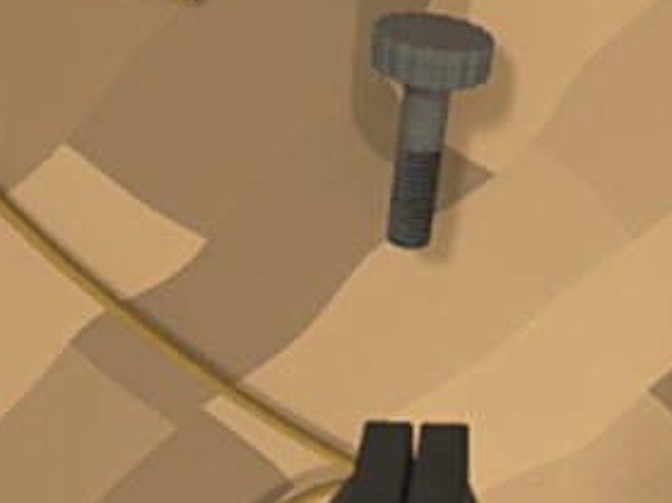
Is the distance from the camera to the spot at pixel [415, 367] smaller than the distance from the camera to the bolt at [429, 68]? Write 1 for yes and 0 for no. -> 0
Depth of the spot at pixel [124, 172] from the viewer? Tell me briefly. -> The spot at pixel [124, 172] sits about 0.275 metres away.
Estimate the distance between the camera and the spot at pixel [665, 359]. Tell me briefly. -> Approximately 0.271 metres.
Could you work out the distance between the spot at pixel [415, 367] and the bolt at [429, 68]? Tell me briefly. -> Roughly 0.108 metres.
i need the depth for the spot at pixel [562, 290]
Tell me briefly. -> The spot at pixel [562, 290] sits about 0.266 metres away.
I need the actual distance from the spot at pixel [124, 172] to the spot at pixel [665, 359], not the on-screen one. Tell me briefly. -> Roughly 0.163 metres.
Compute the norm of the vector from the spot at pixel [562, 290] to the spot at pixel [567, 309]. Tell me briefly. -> Somewhere around 0.007 metres.
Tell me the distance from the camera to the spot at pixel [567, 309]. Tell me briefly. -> About 0.269 metres from the camera.
